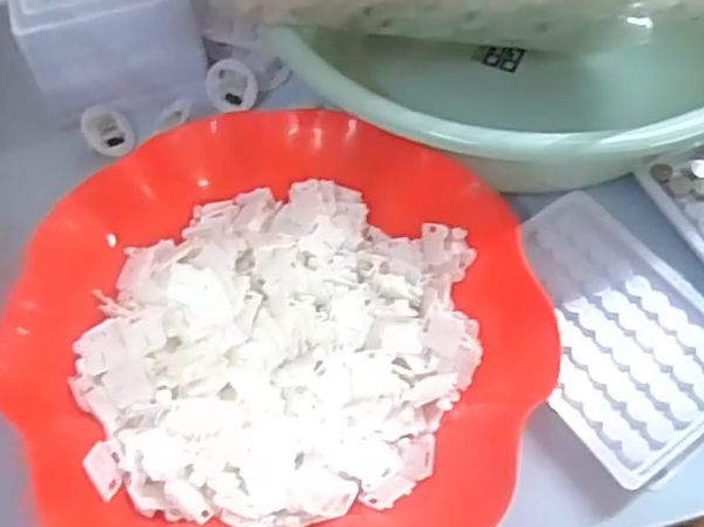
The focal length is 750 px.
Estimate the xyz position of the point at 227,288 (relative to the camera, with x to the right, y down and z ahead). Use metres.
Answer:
(-0.059, 0.012, 0.356)

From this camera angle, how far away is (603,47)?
471 mm

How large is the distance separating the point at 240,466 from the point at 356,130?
6.60 inches

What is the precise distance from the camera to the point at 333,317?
36.1 centimetres

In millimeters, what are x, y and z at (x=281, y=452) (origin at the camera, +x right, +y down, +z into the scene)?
(-31, 83, 329)

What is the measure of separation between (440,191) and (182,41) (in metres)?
0.19

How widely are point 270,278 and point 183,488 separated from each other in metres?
0.11

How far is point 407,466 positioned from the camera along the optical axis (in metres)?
0.33

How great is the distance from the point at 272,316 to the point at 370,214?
0.07m

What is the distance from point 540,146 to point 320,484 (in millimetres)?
173

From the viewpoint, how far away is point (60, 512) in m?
0.28

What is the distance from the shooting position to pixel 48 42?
0.41 m

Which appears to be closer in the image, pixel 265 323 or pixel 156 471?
pixel 156 471

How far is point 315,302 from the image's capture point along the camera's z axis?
1.170 feet

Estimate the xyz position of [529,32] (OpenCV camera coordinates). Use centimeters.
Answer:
(9.1, -11.9, 39.3)

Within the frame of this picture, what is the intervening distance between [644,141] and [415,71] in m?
0.18

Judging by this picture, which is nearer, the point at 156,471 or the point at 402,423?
the point at 156,471

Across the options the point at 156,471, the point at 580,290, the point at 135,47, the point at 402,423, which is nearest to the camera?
the point at 156,471

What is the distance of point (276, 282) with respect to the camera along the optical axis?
0.36m

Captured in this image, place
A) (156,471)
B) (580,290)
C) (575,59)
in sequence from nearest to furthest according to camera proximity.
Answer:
(156,471)
(580,290)
(575,59)

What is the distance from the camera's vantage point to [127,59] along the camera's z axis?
16.97 inches

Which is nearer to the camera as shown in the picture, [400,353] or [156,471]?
[156,471]

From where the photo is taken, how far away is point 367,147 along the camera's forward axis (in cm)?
37.4
